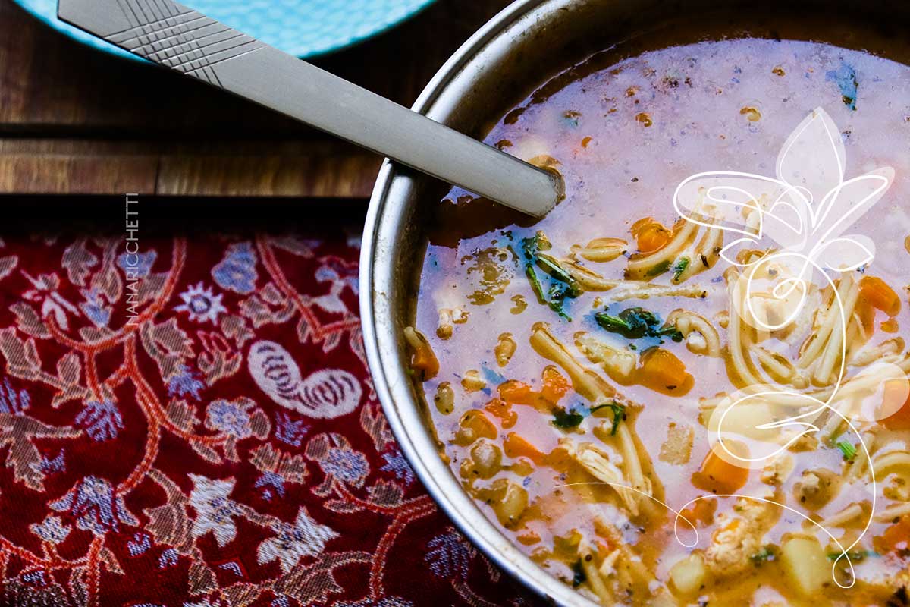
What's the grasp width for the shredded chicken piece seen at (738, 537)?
Edge to edge, the shredded chicken piece seen at (738, 537) spans 1.7 cm.
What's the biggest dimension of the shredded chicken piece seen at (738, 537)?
The actual length of the shredded chicken piece seen at (738, 537) is close to 2.8 cm.
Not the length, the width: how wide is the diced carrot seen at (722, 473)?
The diced carrot seen at (722, 473) is approximately 1.5 cm in width.
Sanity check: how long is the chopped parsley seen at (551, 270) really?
The physical length of the chopped parsley seen at (551, 270) comes to roughly 3.1 cm.
